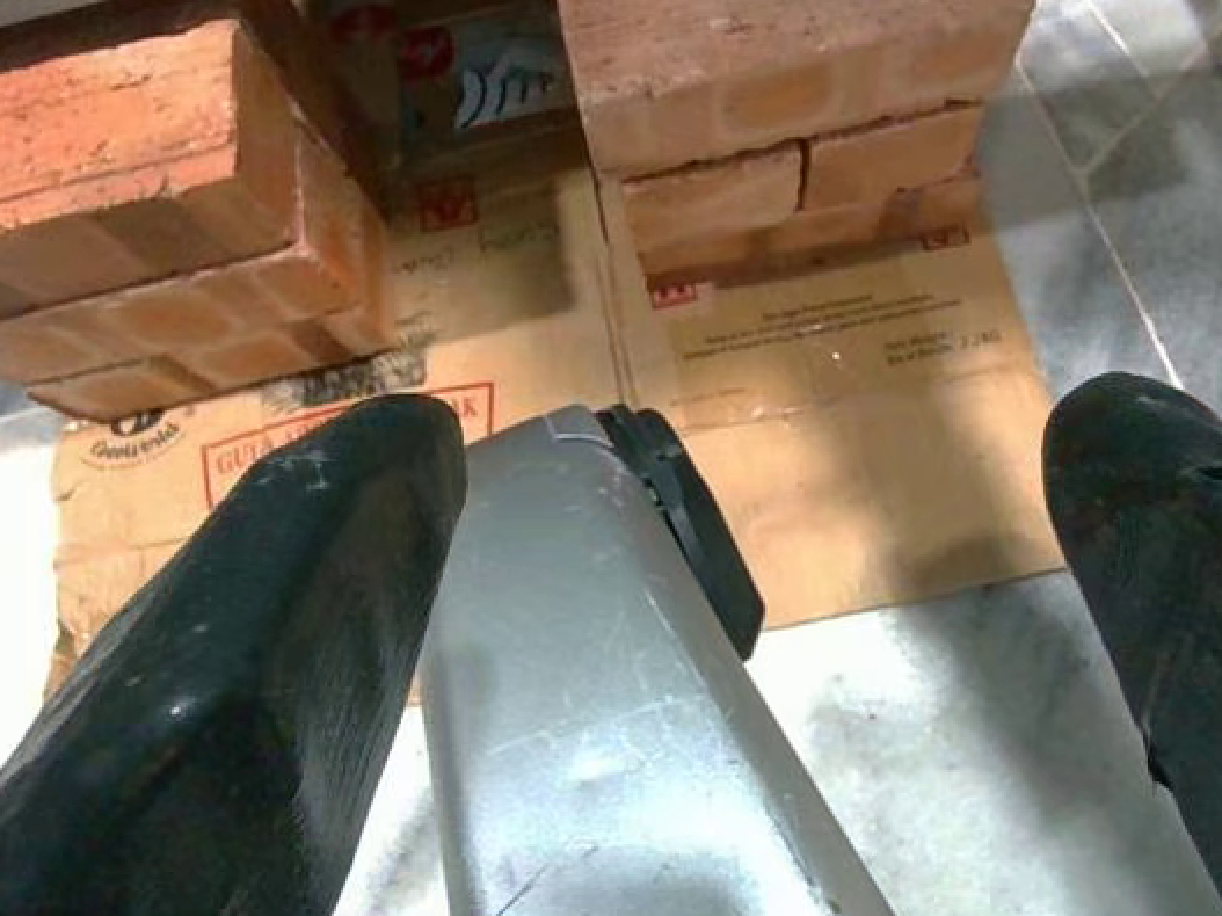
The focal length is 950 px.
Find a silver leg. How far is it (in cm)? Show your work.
Position in the image: (613, 736)
Opposite edges: (440, 842), (740, 666)
Apparent size = sqrt((740 - 440)**2 + (842 - 666)**2) = 348 px
Actual size ~ 5.3 cm
Distance from the camera = focal length * actual size / apparent size = 950 * 5.3 / 348 = 14.5 cm
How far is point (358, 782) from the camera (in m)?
0.074
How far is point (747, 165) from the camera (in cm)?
47.0
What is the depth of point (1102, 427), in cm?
9.1
